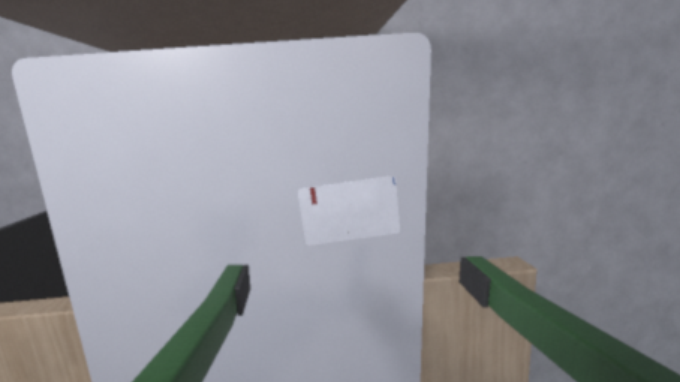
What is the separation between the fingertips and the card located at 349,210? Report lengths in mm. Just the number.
117
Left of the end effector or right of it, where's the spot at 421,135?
right
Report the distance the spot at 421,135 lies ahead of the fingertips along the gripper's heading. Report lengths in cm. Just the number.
11.5
